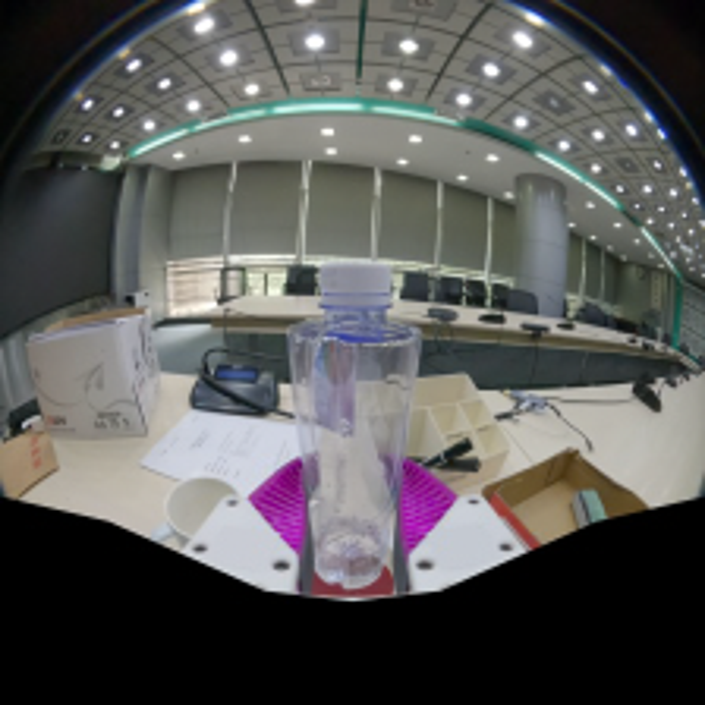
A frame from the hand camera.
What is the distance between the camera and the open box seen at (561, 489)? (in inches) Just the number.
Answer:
12.3
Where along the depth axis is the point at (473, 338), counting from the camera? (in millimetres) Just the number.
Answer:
1661
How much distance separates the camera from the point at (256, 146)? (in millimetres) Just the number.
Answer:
3232
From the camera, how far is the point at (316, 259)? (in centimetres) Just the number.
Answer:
479.7
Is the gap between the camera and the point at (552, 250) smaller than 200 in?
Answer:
yes
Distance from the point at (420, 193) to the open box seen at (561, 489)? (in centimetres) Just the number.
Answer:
563.7
